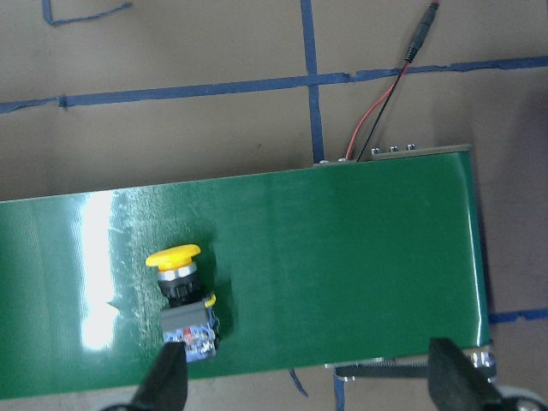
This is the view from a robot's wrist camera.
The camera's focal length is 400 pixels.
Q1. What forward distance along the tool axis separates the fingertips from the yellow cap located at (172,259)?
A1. 5.2 inches.

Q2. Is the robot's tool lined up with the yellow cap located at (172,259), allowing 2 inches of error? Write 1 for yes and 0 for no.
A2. 0

